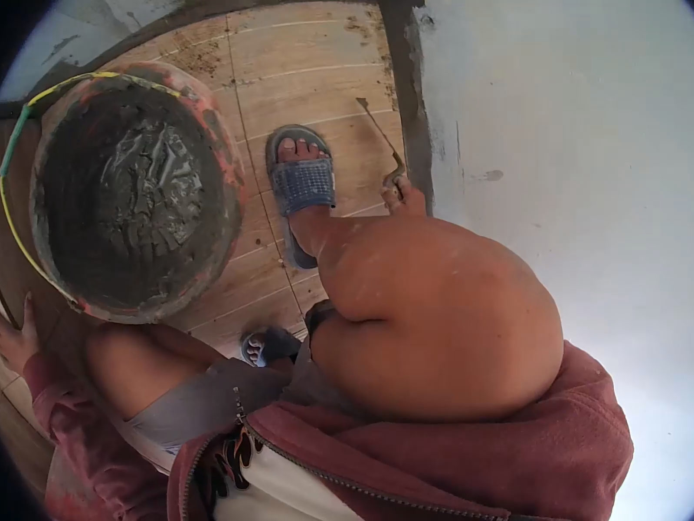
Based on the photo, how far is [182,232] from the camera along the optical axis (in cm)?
34.5

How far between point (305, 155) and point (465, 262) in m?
0.362

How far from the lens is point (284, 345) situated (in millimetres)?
569

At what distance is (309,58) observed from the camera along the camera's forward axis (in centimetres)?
37.8

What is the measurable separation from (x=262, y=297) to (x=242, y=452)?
1.284 feet

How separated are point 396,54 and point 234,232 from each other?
483 millimetres

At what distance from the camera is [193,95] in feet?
0.595

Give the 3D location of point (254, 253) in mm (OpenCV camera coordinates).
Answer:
(-176, -13, 489)

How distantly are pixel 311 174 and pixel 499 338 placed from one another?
378 mm

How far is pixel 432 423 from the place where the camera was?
12.3 cm

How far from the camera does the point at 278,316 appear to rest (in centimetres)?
55.4

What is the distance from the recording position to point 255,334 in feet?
1.744

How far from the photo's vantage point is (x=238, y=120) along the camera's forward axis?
37.9 centimetres

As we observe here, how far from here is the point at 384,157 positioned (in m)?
0.518

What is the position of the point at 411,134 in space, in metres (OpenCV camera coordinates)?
(0.130, -0.262, 0.499)

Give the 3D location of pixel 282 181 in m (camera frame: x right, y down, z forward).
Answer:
(-0.107, -0.129, 0.416)
